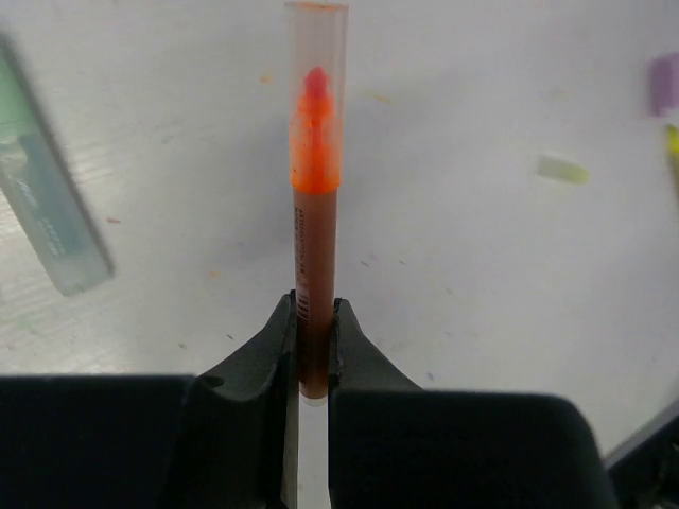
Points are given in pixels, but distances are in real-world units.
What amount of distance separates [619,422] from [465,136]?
1.066ft

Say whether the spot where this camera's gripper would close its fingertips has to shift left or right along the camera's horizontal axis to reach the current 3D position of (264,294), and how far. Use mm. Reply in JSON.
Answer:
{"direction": "left", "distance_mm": 37}

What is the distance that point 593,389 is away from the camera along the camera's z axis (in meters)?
0.372

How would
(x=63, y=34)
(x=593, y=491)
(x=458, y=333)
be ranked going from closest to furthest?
(x=593, y=491), (x=63, y=34), (x=458, y=333)

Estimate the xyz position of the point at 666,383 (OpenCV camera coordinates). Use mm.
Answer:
(332, 127, 414)

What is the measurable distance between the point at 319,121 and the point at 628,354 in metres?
0.414

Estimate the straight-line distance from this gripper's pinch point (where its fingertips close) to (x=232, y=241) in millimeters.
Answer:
102

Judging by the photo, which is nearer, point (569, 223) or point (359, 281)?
point (359, 281)

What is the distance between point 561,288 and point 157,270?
0.302m

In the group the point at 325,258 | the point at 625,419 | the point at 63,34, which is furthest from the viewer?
the point at 625,419

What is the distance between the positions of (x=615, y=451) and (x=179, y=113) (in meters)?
0.475

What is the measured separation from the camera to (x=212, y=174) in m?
0.223

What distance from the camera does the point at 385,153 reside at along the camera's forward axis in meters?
0.259

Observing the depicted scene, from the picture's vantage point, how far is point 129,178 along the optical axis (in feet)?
0.682

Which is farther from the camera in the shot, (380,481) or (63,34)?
(63,34)

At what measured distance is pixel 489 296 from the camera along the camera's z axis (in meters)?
0.309

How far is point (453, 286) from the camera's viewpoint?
29.5 centimetres

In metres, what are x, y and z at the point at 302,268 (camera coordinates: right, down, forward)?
(-0.010, 0.003, 0.116)

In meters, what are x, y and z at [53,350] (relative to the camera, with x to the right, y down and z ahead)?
(-0.143, 0.047, 0.207)

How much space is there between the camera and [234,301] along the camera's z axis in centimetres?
23.8

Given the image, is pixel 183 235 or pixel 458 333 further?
pixel 458 333

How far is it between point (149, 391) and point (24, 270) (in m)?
0.208

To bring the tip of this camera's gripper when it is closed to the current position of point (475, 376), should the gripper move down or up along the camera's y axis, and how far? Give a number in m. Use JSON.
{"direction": "down", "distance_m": 0.074}

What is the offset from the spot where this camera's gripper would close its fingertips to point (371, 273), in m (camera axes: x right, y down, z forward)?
(0.028, -0.008, 0.119)

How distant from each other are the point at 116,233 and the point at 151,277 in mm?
28

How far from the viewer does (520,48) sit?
0.285 meters

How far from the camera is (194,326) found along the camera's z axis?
0.760 ft
